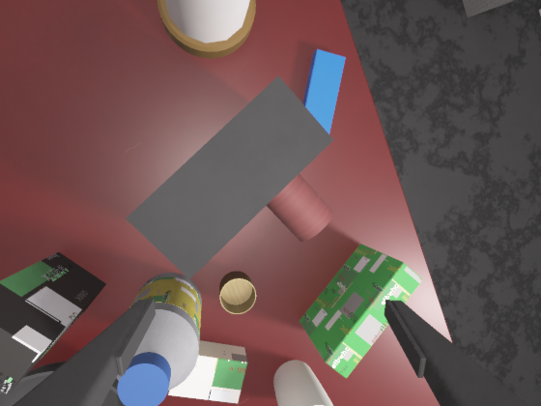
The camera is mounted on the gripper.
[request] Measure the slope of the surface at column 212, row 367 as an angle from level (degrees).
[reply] 0 deg
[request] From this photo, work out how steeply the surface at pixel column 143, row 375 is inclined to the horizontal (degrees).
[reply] 0 deg
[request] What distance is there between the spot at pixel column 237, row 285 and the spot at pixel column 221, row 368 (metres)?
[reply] 0.08 m
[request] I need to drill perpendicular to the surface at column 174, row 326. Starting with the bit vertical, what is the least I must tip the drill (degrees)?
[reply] 54 deg
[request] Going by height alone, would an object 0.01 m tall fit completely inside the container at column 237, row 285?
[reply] yep
